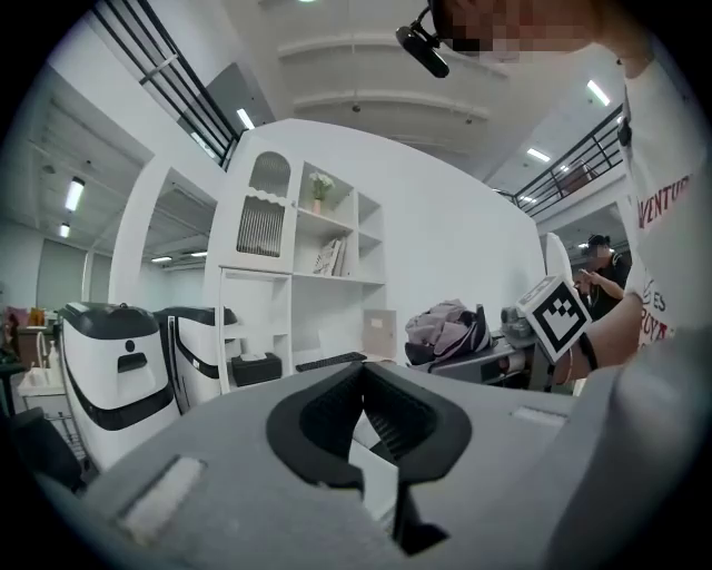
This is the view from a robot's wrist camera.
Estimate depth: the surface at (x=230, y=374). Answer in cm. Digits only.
58.8
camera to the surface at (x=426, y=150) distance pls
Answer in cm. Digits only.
412.3
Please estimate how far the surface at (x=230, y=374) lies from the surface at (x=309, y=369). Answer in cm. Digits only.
38.4
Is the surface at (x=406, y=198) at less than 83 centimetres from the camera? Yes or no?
no
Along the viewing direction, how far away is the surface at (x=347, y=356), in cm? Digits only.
101.4
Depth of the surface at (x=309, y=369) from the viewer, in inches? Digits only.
31.6
